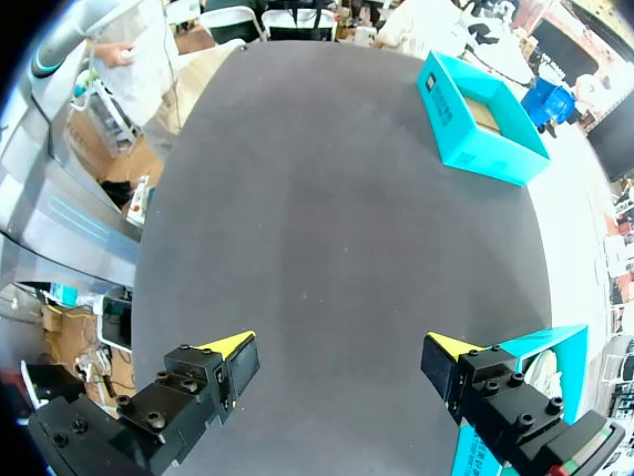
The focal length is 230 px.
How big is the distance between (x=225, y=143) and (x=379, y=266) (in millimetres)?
413

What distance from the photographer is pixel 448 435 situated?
27.2cm

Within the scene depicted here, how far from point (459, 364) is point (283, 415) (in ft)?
1.15

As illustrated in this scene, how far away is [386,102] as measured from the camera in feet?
1.74

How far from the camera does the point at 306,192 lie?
1.396 feet

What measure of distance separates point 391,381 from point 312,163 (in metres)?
0.42

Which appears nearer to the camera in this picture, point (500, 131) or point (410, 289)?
point (410, 289)

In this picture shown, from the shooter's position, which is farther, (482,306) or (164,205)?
(164,205)

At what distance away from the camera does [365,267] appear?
0.38 meters

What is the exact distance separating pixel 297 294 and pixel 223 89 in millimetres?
600

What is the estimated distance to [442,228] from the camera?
41.3 centimetres

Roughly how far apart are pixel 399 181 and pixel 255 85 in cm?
47.4

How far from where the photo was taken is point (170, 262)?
374 mm

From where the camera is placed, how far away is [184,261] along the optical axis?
37.6 cm

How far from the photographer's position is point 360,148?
46.6 cm

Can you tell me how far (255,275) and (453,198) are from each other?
42.7cm

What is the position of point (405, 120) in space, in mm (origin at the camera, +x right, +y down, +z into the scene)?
(215, -303, 509)

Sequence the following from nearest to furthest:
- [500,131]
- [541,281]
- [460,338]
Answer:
[460,338], [541,281], [500,131]

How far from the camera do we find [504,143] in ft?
1.13

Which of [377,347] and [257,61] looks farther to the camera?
[257,61]

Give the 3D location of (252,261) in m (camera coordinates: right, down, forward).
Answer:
(-0.109, 0.038, 0.380)

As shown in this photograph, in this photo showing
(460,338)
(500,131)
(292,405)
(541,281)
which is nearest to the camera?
(292,405)

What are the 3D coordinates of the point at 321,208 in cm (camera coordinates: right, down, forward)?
(0.9, -5.4, 41.6)
